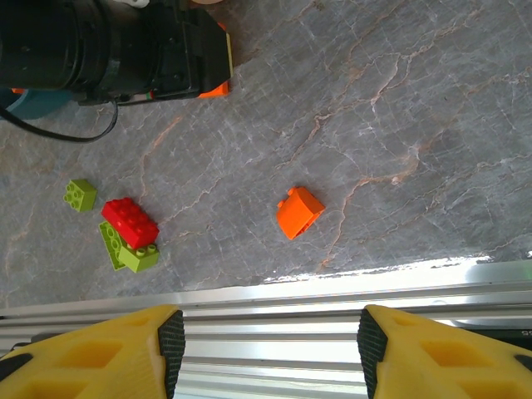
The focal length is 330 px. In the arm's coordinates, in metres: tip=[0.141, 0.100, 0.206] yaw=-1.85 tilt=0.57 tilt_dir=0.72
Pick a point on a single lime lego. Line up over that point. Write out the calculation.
Single lime lego: pixel (81, 194)
Spot straight below the gripper: (385, 205)
Offset right in the image ≈ -0.367 m
Offset up in the image ≈ -0.014 m (measured in the arm's xy plane; from this camera angle, the point appears above the landing spot)
Image right, in the arm's axes = (cos(yaw), sin(yaw)) = (cos(-1.85), sin(-1.85)) = (-0.276, -0.961)
Image up, in the arm's axes = (-sin(yaw), cos(yaw)) = (0.961, -0.276)
Move = offset right · image right + offset up · image up = -0.367 · (-0.276, -0.961) + (-0.014) · (0.961, -0.276) = (0.088, 0.357) m
Goal = tip + move = (0.141, 0.100) + (0.088, 0.357) = (0.229, 0.457) m
Distance to move = √(0.088² + 0.357²) = 0.368 m
Lined up before the move (within 0.02 m)? 0.368 ≥ 0.02, so no
